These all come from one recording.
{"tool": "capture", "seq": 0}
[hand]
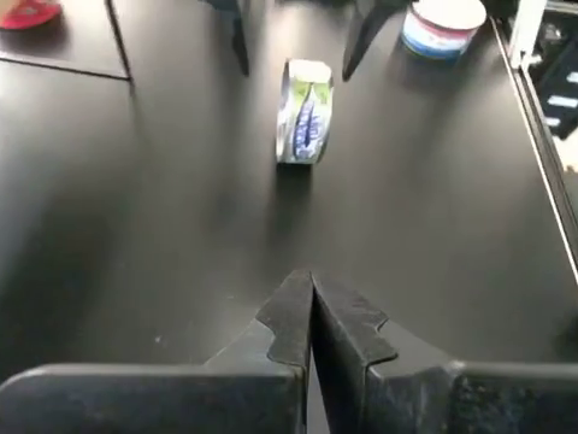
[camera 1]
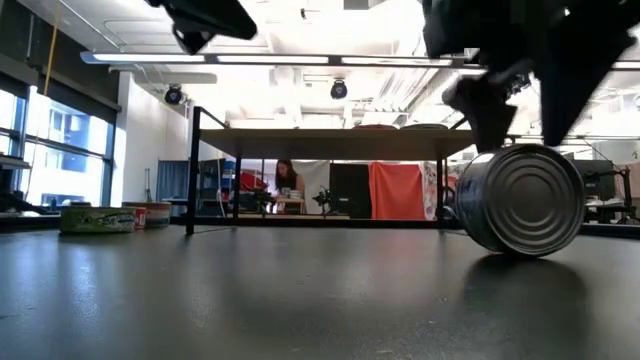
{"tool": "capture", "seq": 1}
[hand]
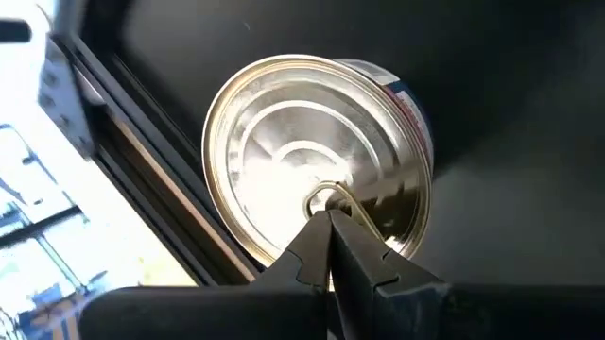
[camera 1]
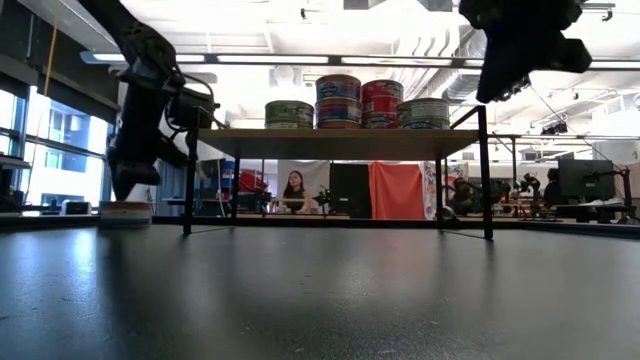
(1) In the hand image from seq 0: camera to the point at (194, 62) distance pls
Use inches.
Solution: The camera is 16.6 inches from the point at (194, 62).
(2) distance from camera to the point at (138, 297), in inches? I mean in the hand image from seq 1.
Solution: I'd estimate 1.3 inches.
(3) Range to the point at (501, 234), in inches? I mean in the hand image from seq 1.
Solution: It's roughly 5.3 inches from the lens.
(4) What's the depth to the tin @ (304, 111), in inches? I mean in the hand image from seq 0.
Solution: 11.6 inches.
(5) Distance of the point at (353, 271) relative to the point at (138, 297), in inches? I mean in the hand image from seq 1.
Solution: The distance is about 2.0 inches.
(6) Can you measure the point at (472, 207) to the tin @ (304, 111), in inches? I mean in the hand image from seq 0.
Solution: 7.1 inches
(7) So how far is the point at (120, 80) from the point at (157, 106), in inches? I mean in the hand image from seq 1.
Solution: Roughly 1.2 inches in a straight line.
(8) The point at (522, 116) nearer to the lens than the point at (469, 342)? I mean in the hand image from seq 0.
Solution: No
